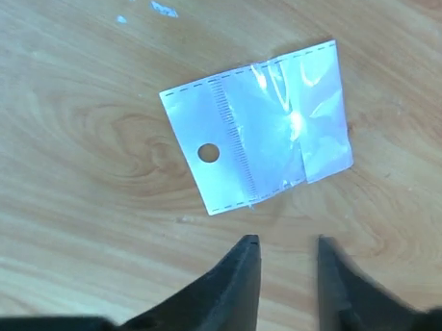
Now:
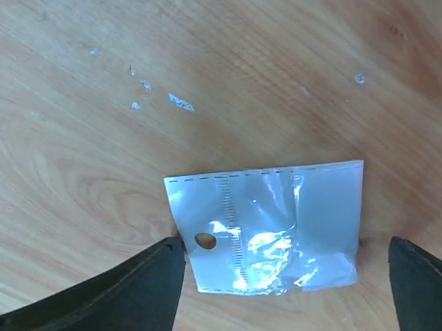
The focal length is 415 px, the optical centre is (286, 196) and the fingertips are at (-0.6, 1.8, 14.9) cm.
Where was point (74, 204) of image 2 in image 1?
[71, 141]
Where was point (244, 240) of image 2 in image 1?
[247, 144]
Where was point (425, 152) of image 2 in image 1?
[382, 25]
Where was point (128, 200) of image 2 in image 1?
[126, 126]
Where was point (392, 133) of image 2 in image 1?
[353, 11]
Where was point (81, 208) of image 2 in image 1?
[79, 144]
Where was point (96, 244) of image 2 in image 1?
[99, 185]
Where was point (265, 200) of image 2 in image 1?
[259, 96]
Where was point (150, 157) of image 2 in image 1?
[142, 73]
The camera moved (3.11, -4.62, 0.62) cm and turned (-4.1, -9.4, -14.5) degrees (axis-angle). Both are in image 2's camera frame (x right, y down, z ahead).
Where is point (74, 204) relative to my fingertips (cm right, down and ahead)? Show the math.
Same point in image 1: (71, 141)
Lens distortion: small
Without the rotation = (71, 141) rotated by (4.1, 9.4, 14.5) degrees = (171, 74)
Parallax in y = 74 - 204 = -130 px
Pixels from centre = 74 - 196 = -122 px
Depth = (focal length * move down - pixels from centre * move ahead) / parallax = (415 * (-4.62) - (-122) * 0.62) / (-130) = (-1917.3 - (-75.64)) / (-130) = -1841.66 / (-130) = 14.2 cm
Right of the camera = (x - centre x) * depth / focal length = (74 - 286) * 14.2 / 415 = -7.3 cm
Down from the camera = (y - centre y) * depth / focal length = (204 - 196) * 14.2 / 415 = 0.3 cm
From the fingertips = (right, down, depth) - fingertips = (-7.3, 0.3, 14.2) - (-0.6, 1.8, 14.9) = (-6.7, -1.5, -0.7) cm
Between the fingers? no
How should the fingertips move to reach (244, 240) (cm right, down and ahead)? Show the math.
Same point in image 1: (247, 144)
Lens distortion: small
Without the rotation = (247, 144) rotated by (4.1, 9.4, 14.5) degrees = (333, 114)
Parallax in y = 114 - 240 = -126 px
Pixels from centre = 114 - 196 = -82 px
Depth = (focal length * move down - pixels from centre * move ahead) / parallax = (415 * (-4.62) - (-82) * 0.62) / (-126) = (-1917.3 - (-50.84)) / (-126) = -1866.46 / (-126) = 14.8 cm
Right of the camera = (x - centre x) * depth / focal length = (244 - 286) * 14.8 / 415 = -1.5 cm
Down from the camera = (y - centre y) * depth / focal length = (240 - 196) * 14.8 / 415 = 1.6 cm
From the fingertips = (right, down, depth) - fingertips = (-1.5, 1.6, 14.8) - (-0.6, 1.8, 14.9) = (-0.9, -0.2, -0.1) cm
Between the fingers? yes
